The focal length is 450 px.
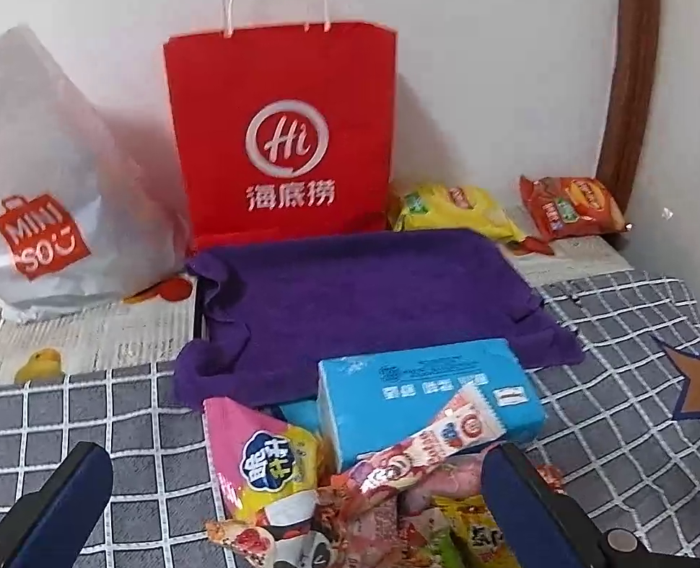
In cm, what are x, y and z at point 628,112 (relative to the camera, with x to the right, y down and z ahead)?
(49.0, -30.3, 61.8)

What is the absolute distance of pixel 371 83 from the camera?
16.54 inches

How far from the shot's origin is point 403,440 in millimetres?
270

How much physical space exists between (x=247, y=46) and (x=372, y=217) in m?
0.240

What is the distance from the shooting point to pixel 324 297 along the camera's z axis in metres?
0.471

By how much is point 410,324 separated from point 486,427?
0.193m

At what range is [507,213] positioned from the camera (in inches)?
26.86

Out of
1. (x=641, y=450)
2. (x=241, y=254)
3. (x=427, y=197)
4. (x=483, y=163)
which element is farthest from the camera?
(x=483, y=163)

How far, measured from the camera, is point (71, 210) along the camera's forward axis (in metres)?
0.367

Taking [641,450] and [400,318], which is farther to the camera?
[400,318]

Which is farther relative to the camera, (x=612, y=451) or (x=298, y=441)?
(x=612, y=451)

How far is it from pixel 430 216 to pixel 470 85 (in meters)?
0.216

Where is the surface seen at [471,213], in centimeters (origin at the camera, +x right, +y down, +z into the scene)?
(16.5, -9.6, 57.8)

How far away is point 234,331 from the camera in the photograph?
413mm

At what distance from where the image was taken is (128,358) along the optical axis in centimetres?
38.9

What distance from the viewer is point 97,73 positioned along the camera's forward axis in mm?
432

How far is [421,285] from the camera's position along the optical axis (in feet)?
1.621

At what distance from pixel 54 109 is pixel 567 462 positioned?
53.4 cm

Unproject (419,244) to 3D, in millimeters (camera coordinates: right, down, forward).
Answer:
(84, -48, 531)

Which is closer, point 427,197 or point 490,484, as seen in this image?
point 490,484

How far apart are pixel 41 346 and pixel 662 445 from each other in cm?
63.6

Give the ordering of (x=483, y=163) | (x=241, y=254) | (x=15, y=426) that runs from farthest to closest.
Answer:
(x=483, y=163) > (x=241, y=254) > (x=15, y=426)

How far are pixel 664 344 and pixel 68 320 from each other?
2.295 ft
